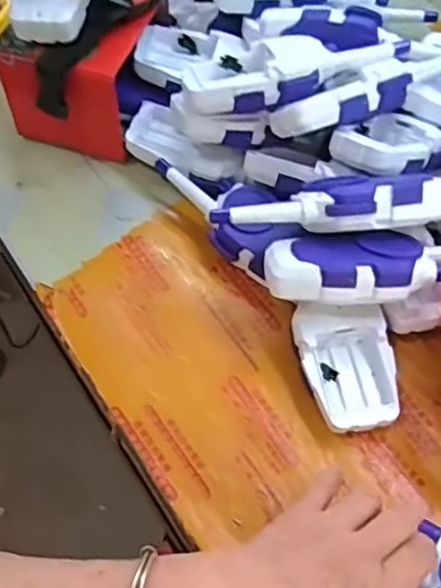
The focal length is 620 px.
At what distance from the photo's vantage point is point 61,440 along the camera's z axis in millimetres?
1139

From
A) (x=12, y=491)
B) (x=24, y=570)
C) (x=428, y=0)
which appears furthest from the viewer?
(x=12, y=491)

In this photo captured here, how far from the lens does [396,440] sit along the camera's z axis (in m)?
0.429

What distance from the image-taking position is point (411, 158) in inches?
18.95

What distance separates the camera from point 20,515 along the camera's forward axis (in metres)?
1.069

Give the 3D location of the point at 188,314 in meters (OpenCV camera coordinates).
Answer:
(-0.025, 0.017, 0.488)

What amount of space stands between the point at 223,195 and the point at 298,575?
31.1 centimetres

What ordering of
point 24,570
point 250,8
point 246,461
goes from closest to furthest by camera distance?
point 24,570 < point 246,461 < point 250,8

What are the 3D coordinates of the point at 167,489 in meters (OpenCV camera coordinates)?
(-0.035, 0.131, 0.406)

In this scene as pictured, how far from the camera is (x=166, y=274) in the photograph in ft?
1.666

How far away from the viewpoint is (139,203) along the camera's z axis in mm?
555

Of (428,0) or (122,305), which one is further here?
(428,0)

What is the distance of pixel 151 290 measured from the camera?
49.9 cm

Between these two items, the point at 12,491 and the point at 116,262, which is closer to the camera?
the point at 116,262

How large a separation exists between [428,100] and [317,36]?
0.102m

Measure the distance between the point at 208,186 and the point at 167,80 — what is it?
10.8 centimetres

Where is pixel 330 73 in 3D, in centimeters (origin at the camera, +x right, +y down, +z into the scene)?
(8.1, -16.1, 48.9)

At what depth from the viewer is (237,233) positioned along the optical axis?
49.0 centimetres

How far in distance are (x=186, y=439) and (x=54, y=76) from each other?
298mm

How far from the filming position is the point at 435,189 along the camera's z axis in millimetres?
436

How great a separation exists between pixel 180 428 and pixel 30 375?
853 mm

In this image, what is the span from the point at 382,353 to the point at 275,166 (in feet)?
0.574

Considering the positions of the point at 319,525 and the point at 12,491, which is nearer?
the point at 319,525
